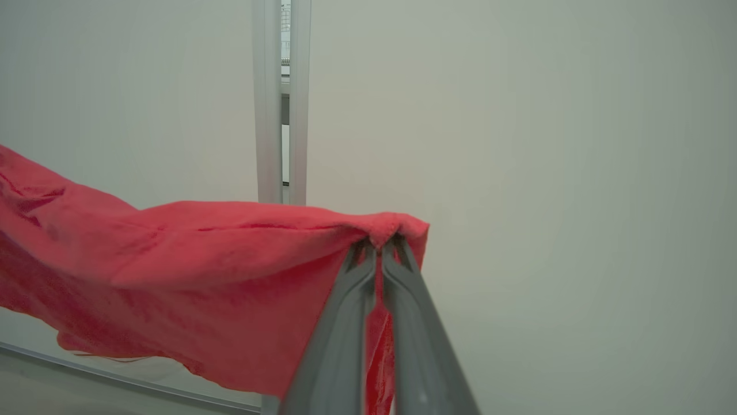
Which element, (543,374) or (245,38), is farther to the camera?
(543,374)

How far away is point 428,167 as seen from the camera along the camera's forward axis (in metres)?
0.441

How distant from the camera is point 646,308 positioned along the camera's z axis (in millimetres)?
467

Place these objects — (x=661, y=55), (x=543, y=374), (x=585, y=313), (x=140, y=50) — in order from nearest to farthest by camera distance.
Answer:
(x=661, y=55) < (x=140, y=50) < (x=585, y=313) < (x=543, y=374)

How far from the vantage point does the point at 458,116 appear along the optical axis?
421 mm

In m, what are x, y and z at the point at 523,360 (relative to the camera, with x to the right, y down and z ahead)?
(0.287, 0.286, 0.515)

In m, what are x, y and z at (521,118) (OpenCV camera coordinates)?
(0.227, -0.128, 0.414)

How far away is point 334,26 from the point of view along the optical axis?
416 mm

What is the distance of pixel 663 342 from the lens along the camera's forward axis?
48.1 cm

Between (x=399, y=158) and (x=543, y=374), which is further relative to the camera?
(x=543, y=374)

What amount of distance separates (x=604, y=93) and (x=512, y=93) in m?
0.135

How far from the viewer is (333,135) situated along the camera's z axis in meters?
0.444

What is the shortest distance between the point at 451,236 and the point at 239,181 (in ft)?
1.198

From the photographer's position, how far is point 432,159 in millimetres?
438

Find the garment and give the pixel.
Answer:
(172, 259)

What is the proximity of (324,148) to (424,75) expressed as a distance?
185 millimetres

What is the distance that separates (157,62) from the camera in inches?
17.49

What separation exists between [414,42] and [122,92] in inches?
18.95
